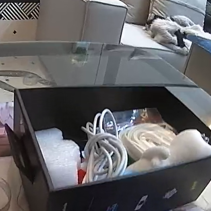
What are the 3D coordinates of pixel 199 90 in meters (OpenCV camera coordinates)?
(0.220, -0.040, 0.548)

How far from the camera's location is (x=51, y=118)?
244mm

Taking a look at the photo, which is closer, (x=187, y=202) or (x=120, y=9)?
(x=187, y=202)

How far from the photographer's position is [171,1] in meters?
1.368

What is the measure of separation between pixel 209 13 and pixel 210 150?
1.770 m

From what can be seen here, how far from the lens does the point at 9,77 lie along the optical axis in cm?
40.9

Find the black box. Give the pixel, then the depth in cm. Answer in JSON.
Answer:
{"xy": [122, 190], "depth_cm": 16.0}

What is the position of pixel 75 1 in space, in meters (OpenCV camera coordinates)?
(-0.112, -0.449, 0.987)

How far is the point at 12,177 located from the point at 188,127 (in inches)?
7.53

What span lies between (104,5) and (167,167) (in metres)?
0.858

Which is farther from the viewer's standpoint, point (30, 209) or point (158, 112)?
point (158, 112)

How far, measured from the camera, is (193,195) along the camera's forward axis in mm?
235

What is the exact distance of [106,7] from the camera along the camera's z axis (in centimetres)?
92.0

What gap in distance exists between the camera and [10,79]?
401 millimetres

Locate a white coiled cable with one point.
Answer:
(101, 150)

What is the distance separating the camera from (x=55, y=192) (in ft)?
0.428

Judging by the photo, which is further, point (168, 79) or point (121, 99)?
point (168, 79)

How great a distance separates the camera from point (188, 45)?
1230 mm

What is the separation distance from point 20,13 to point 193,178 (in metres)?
1.569
